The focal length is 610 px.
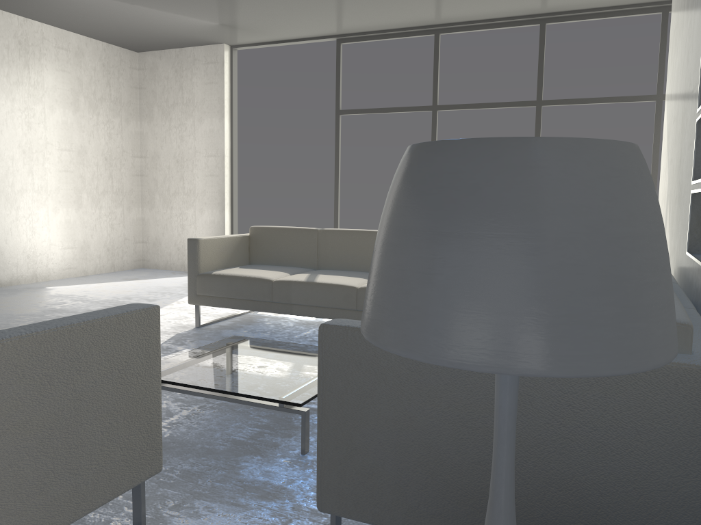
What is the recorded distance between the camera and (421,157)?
625 mm

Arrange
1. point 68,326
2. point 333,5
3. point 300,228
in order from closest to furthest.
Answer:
point 68,326, point 300,228, point 333,5

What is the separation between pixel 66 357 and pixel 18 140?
5248 millimetres

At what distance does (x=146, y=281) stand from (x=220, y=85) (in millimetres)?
2262

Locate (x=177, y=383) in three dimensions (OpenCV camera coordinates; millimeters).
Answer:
(-629, 442, 2208)

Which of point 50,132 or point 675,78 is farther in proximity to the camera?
point 50,132

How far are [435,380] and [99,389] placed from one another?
745 mm

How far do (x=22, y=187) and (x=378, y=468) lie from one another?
5.56 metres

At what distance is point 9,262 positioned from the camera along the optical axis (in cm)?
566

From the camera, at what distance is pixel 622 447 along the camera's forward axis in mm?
1107

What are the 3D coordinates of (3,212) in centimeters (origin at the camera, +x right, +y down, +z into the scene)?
(-319, -46, 558)

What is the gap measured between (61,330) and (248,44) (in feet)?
19.1

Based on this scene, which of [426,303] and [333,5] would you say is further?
[333,5]

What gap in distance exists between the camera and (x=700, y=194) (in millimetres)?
2166

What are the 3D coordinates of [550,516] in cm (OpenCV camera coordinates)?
(38, 49, 117)

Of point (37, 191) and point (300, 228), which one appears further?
point (37, 191)

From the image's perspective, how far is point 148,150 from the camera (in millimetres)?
7044

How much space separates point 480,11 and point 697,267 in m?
4.01

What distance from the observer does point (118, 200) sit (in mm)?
6848

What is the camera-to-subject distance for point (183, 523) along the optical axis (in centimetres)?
161

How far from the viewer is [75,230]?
20.8 feet

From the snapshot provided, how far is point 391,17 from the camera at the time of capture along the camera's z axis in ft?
17.9

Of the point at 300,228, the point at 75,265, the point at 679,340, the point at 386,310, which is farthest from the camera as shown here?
the point at 75,265
